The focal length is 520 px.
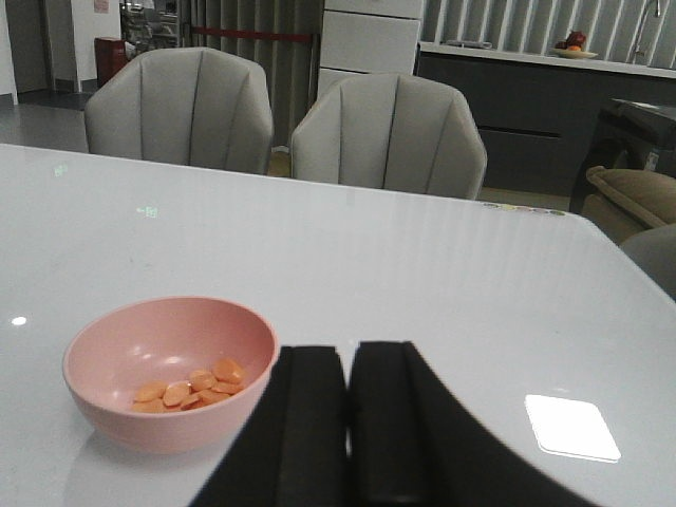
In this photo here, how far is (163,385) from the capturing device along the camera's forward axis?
1.271ft

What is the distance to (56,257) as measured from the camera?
570mm

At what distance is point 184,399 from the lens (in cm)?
37.3

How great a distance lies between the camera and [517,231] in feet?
2.575

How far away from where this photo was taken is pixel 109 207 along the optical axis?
2.358 feet

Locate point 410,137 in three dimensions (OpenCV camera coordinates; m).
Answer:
(0.190, -0.261, 1.312)

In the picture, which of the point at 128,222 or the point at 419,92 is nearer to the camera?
the point at 128,222

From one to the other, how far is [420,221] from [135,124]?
35.40 inches

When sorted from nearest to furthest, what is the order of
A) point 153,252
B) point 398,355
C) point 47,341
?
point 398,355
point 47,341
point 153,252

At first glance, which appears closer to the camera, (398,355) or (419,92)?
(398,355)

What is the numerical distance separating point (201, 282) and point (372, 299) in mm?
182

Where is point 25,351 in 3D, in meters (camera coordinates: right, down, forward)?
(-0.245, 0.087, 0.417)

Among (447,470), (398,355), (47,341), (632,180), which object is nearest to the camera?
(447,470)

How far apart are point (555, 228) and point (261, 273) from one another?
48.8cm

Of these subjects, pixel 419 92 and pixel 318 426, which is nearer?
pixel 318 426

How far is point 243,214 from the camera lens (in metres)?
0.742

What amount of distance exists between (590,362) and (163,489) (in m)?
0.382

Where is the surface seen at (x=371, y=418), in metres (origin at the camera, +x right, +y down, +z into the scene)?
(0.006, 0.031, 0.090)

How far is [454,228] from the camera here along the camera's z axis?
30.45 inches

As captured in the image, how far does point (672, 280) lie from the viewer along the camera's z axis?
69.9 centimetres

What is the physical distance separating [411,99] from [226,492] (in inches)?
52.01

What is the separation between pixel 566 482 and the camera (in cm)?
34.8

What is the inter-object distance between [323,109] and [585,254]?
2.456ft
